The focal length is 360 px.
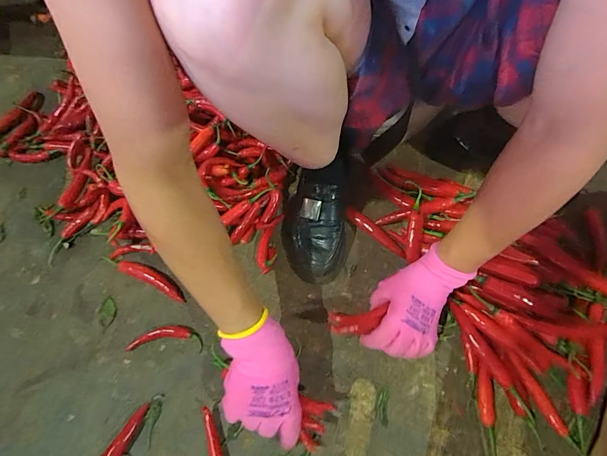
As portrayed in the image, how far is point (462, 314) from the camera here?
502mm

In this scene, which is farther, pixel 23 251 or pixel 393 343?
pixel 23 251

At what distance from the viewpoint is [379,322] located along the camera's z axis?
0.46 m

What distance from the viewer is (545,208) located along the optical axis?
0.34m

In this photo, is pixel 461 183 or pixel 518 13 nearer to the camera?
pixel 518 13

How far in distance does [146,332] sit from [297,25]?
48.2 centimetres

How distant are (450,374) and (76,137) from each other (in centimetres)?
74.7

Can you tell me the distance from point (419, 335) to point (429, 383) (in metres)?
0.09

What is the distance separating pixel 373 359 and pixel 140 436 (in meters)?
0.33

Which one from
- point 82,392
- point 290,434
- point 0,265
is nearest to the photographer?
point 290,434

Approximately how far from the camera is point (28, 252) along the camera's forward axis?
60.6 cm

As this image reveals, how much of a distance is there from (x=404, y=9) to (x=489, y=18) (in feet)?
0.33

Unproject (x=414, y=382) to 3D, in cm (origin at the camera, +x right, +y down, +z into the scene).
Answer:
(15.2, 21.1, 49.0)

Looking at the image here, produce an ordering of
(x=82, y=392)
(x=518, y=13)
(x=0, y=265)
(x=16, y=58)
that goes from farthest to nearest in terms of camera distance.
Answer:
(x=16, y=58) → (x=0, y=265) → (x=82, y=392) → (x=518, y=13)

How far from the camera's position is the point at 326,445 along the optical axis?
465mm

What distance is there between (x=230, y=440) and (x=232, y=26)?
47.7 cm

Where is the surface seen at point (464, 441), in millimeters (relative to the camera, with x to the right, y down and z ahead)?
(207, 274, 460)

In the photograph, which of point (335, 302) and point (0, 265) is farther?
point (0, 265)

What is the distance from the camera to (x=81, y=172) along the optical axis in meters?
0.64

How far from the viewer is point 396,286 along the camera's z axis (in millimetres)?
467

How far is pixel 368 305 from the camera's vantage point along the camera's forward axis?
53.9 centimetres

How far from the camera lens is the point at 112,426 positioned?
483 mm

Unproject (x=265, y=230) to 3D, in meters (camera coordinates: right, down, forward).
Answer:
(-0.062, 0.005, 0.585)
